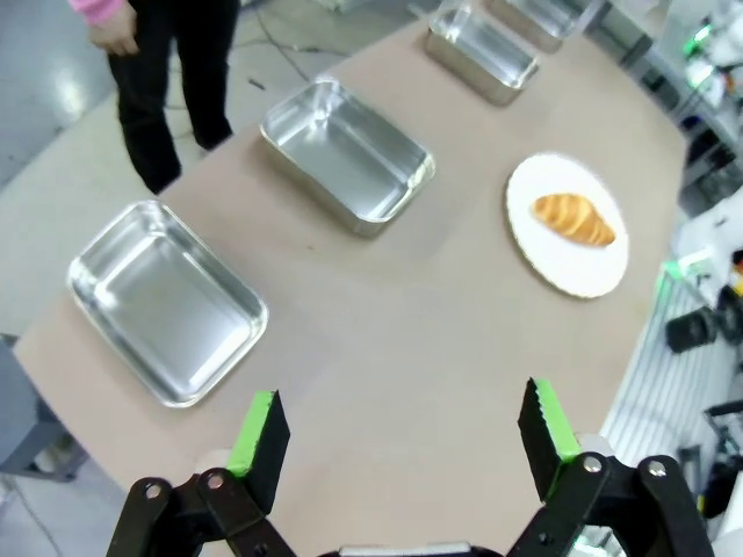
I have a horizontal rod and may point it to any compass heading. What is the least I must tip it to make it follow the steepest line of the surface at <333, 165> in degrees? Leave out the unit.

2

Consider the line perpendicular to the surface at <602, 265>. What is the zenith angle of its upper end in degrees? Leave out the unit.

9

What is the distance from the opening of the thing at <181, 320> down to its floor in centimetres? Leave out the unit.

4.9

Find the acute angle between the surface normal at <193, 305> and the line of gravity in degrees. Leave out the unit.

1

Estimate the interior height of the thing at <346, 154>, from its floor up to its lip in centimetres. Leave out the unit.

5.1

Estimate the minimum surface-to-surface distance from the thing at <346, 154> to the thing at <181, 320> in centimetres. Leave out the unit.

12.0

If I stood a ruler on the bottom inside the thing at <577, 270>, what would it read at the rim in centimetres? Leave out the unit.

1.1

